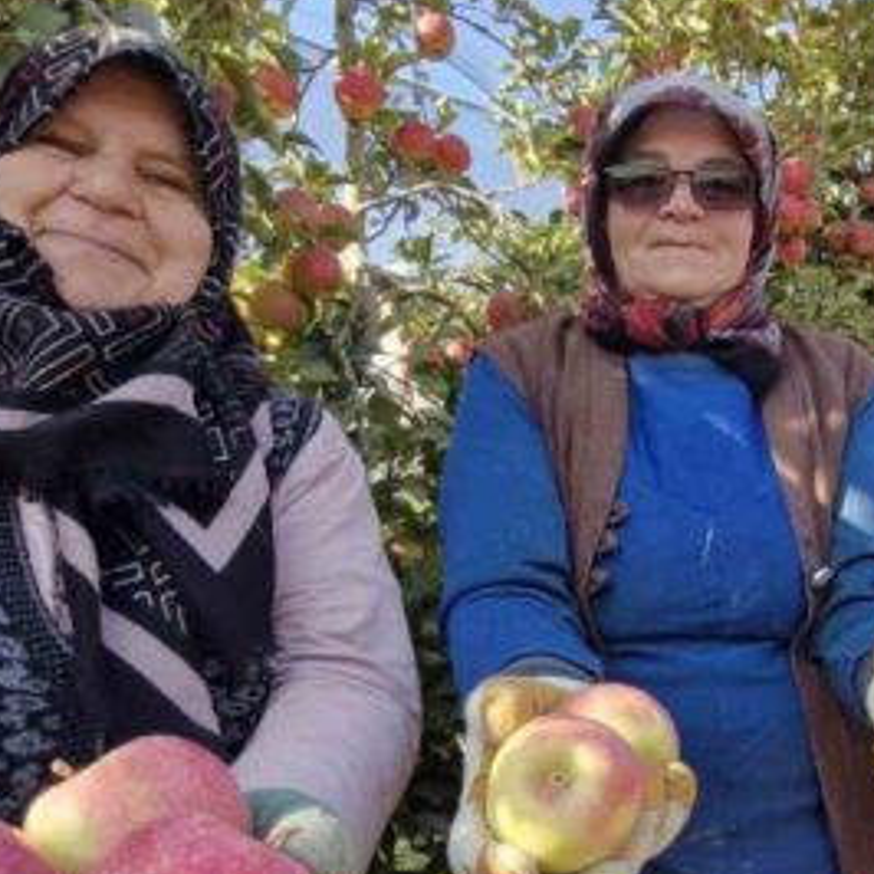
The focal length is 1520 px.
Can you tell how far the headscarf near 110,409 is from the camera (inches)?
34.8 in
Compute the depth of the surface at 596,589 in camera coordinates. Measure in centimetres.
106.8 cm
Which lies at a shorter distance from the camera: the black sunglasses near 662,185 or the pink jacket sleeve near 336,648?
the pink jacket sleeve
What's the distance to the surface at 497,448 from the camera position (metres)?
1.076 m
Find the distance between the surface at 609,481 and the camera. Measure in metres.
1.072 m
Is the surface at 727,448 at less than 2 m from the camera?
yes
